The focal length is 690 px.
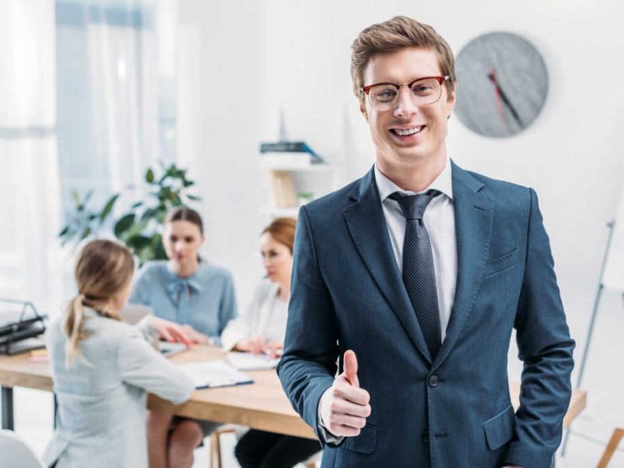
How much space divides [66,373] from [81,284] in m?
0.31

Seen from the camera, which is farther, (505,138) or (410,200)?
(505,138)

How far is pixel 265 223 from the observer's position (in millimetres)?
4832

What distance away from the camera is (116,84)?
5.00 metres

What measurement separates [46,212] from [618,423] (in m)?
3.86

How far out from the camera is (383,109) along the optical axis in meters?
1.20

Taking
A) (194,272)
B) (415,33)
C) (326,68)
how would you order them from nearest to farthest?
1. (415,33)
2. (194,272)
3. (326,68)

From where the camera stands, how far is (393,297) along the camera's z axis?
3.91 ft

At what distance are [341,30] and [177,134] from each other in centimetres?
149

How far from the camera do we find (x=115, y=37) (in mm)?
4971

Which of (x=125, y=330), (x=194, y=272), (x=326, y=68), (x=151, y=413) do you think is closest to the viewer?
(x=125, y=330)

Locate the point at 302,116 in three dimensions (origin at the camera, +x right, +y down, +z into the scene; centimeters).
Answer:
(-7, -80, 470)

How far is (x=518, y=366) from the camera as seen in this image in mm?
3994

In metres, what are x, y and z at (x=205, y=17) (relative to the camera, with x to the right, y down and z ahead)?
(-0.77, -1.56, 4.93)

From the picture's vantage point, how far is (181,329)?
3126 millimetres

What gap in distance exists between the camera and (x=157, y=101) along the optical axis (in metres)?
5.15

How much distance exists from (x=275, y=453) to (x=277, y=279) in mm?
790

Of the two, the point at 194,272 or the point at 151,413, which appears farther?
the point at 194,272

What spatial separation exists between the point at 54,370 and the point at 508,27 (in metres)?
3.03

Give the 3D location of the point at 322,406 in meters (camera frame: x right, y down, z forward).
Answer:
(0.02, 0.29, 1.14)

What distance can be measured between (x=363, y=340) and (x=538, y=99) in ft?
9.91

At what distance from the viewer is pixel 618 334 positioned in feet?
12.2

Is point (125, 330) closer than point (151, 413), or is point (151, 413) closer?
point (125, 330)
